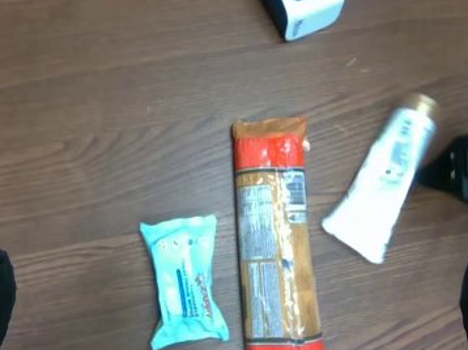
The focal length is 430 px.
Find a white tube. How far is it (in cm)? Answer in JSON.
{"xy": [358, 222], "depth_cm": 50.1}
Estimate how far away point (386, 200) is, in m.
0.51
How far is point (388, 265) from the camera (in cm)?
50.7
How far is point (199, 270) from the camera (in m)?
0.46
